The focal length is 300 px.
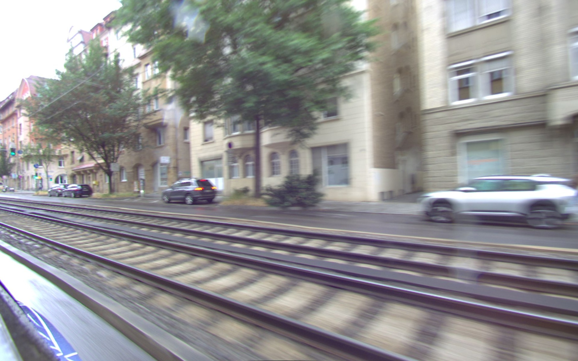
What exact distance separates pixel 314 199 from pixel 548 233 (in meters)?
8.76

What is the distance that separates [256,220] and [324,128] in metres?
9.13

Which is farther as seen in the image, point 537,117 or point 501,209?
point 537,117

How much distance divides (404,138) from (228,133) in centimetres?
1368

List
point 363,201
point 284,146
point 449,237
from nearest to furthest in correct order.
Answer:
point 449,237, point 363,201, point 284,146

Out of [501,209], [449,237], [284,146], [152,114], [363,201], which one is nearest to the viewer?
[501,209]

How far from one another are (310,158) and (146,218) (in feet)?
34.2

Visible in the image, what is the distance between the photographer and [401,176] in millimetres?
21171

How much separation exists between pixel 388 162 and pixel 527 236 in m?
12.1

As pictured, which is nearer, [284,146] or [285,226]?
[285,226]

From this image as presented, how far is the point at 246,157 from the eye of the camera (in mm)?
22929

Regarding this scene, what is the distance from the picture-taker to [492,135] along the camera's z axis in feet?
44.1

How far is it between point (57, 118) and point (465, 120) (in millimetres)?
28595

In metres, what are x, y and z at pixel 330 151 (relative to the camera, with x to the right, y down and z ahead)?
(2.82, -1.70, 18.53)

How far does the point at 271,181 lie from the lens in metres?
21.1

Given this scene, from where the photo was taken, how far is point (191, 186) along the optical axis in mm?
19162

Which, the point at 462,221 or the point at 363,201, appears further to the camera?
the point at 363,201

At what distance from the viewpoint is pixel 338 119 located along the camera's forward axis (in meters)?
17.8

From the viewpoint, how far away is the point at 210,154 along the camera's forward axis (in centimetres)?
2507

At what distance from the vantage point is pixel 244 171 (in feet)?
75.2

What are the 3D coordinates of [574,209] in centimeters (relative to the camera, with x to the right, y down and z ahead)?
(805, 81, 832)

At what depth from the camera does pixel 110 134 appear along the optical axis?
948 inches

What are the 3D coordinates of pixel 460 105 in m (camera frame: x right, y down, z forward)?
(8.14, -3.36, 13.93)
